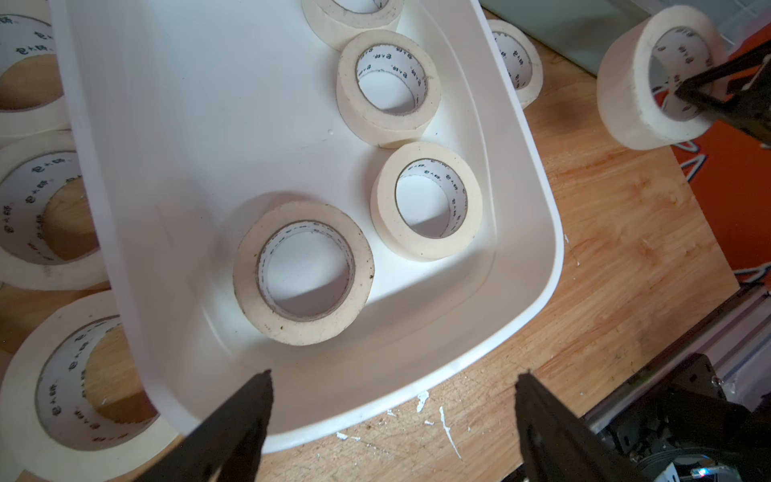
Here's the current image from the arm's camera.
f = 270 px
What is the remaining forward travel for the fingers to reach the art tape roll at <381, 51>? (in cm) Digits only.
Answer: 29.0
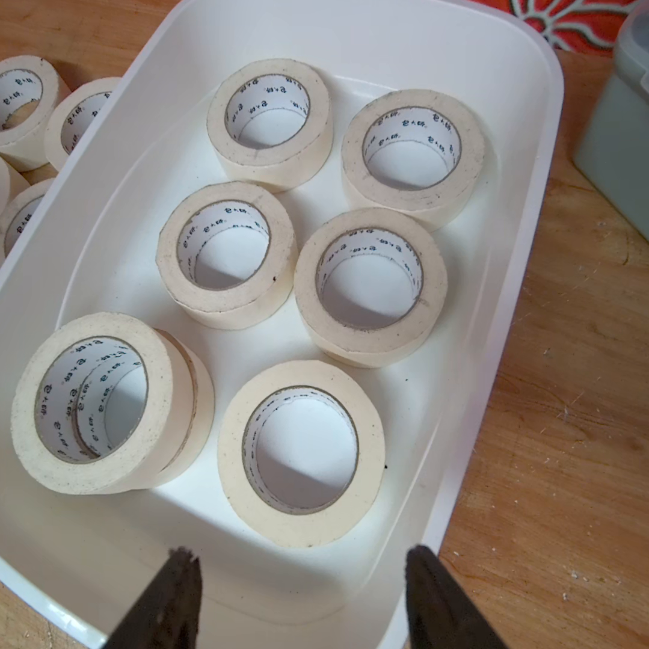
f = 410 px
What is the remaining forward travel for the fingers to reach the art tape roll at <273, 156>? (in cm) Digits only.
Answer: 32.1
